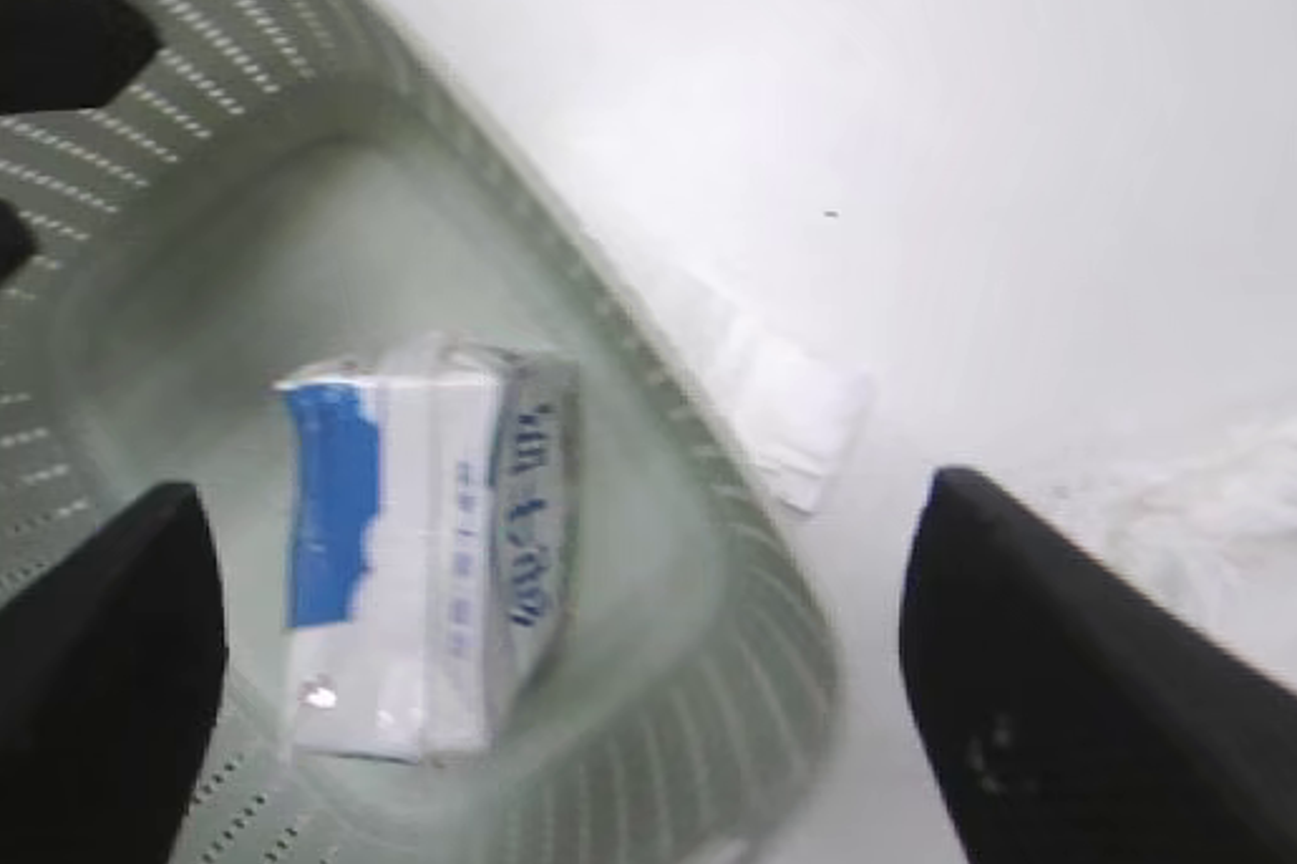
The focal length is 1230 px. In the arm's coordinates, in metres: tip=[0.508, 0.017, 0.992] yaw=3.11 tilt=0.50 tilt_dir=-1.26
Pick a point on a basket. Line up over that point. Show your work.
Basket: at (603, 404)
Where the gripper would land: (701, 442)
Error right in the image: about -0.026 m
Error up in the image: about 0.011 m
Image right, in the arm's axes = (cos(yaw), sin(yaw)) = (cos(3.11), sin(3.11)) = (-1.000, 0.032)
Image up, in the arm's axes = (-sin(yaw), cos(yaw)) = (-0.032, -1.000)
Move = error right * image right + error up * image up = -0.026 * (-1.000, 0.032) + 0.011 * (-0.032, -1.000) = (0.026, -0.012) m
Goal = tip + move = (0.508, 0.017) + (0.026, -0.012) = (0.534, 0.005) m
Distance to move = sqrt(0.026^2 + (-0.012)^2) = 0.029 m
Already lined up (within 0.02 m)? 0.029 >= 0.02, so no
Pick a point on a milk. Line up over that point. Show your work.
Milk: at (426, 555)
Where the gripper would land: (701, 442)
Error right in the image: about -0.050 m
Error up in the image: about -0.017 m
Image right, in the arm's axes = (cos(yaw), sin(yaw)) = (cos(3.11), sin(3.11)) = (-1.000, 0.032)
Image up, in the arm's axes = (-sin(yaw), cos(yaw)) = (-0.032, -1.000)
Move = error right * image right + error up * image up = -0.050 * (-1.000, 0.032) + (-0.017) * (-0.032, -1.000) = (0.051, 0.015) m
Goal = tip + move = (0.508, 0.017) + (0.051, 0.015) = (0.559, 0.032) m
Distance to move = sqrt(0.051^2 + 0.015^2) = 0.053 m
Already lined up (within 0.02 m)? 0.053 >= 0.02, so no
